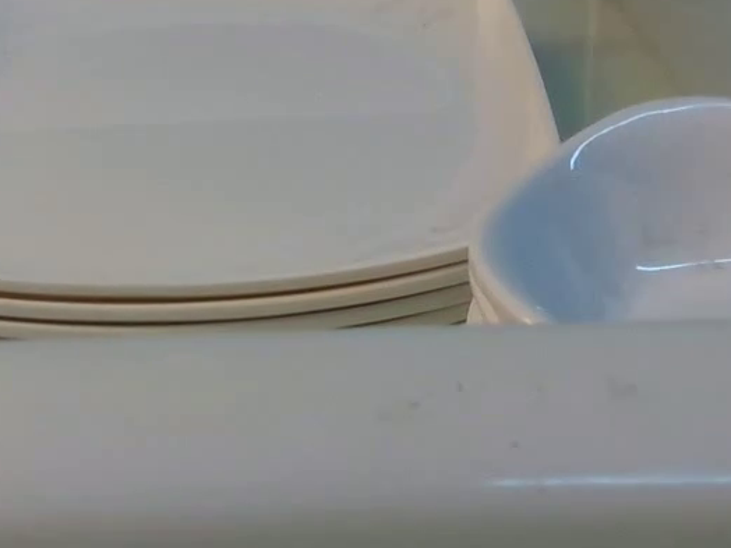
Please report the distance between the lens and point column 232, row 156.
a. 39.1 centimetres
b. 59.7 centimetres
a

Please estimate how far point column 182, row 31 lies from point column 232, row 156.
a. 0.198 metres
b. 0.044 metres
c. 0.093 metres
c

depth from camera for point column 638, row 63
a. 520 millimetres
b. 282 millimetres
a

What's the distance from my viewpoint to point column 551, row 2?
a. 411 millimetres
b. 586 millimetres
b

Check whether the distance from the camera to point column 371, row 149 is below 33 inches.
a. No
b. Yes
b

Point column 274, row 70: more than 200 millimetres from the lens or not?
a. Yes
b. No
a

